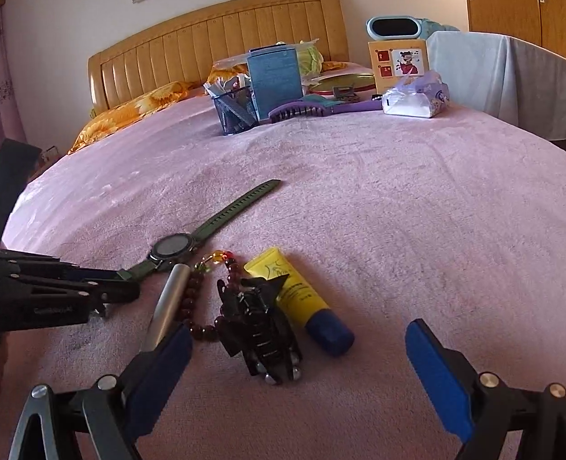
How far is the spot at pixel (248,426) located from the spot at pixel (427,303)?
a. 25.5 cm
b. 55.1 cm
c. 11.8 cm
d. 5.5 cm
c. 11.8 cm

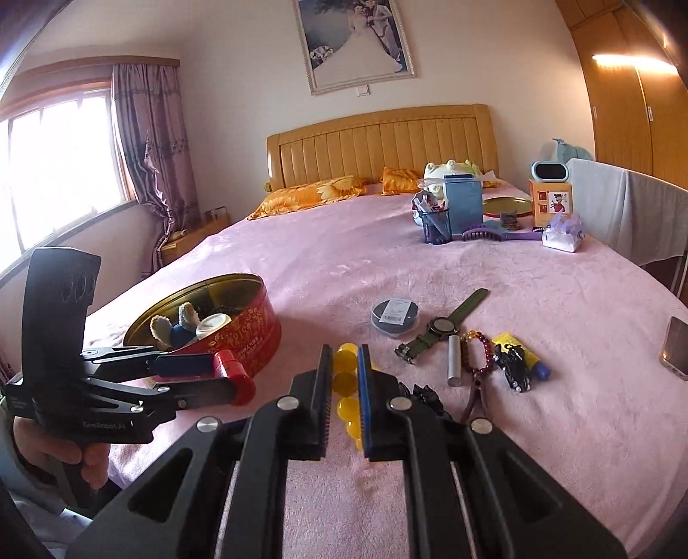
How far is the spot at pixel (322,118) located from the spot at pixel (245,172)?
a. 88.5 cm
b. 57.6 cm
a. 88.5 cm

